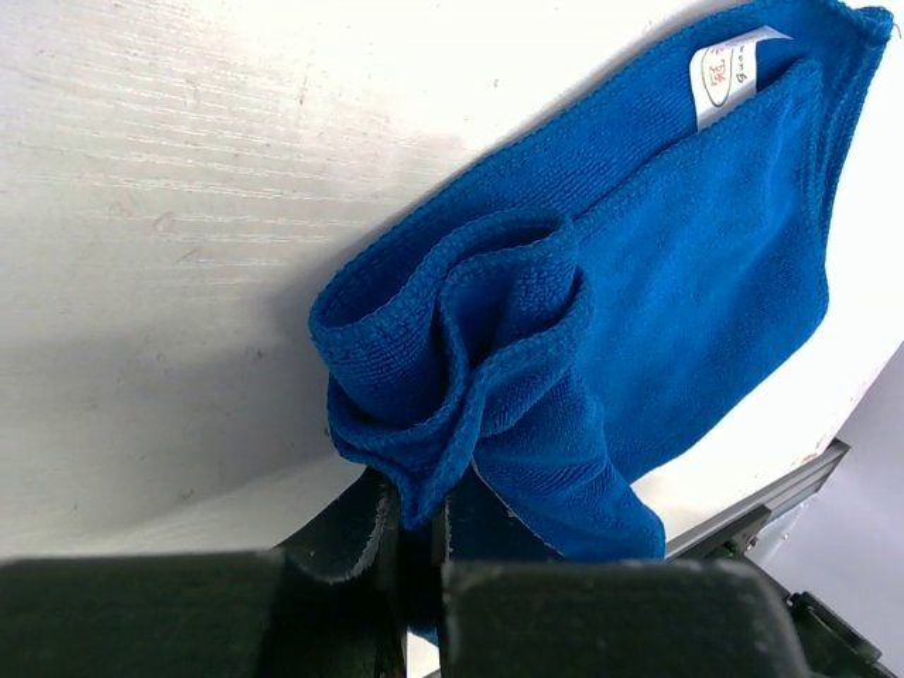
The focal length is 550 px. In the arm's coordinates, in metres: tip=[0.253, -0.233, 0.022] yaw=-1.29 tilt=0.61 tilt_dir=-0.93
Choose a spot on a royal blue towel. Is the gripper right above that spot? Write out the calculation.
Royal blue towel: at (567, 317)
Spot straight below the gripper: (404, 403)
Gap right in the image ≈ 0.025 m
Gap up in the image ≈ 0.040 m
Image right, in the arm's axes = (cos(yaw), sin(yaw)) = (cos(-1.29), sin(-1.29)) = (0.277, -0.961)
Image up, in the arm's axes = (-sin(yaw), cos(yaw)) = (0.961, 0.277)
Move = gap right × image right + gap up × image up = 0.025 × (0.277, -0.961) + 0.040 × (0.961, 0.277) = (0.045, -0.013) m
New position = tip + move = (0.253, -0.233) + (0.045, -0.013) = (0.298, -0.246) m
Distance to move = √(0.045² + (-0.013)²) = 0.047 m
Lined up (within 0.02 m)? 0.047 ≥ 0.02, so no
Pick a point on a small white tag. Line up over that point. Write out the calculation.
Small white tag: at (723, 69)
Spot straight below the gripper: (404, 403)
Gap right in the image ≈ 0.101 m
Gap up in the image ≈ 0.079 m
Image right, in the arm's axes = (cos(yaw), sin(yaw)) = (cos(-1.29), sin(-1.29)) = (0.277, -0.961)
Image up, in the arm's axes = (-sin(yaw), cos(yaw)) = (0.961, 0.277)
Move = gap right × image right + gap up × image up = 0.101 × (0.277, -0.961) + 0.079 × (0.961, 0.277) = (0.104, -0.075) m
New position = tip + move = (0.253, -0.233) + (0.104, -0.075) = (0.357, -0.308) m
Distance to move = √(0.104² + (-0.075)²) = 0.128 m
Lined up before the move (within 0.02 m)? 0.128 ≥ 0.02, so no
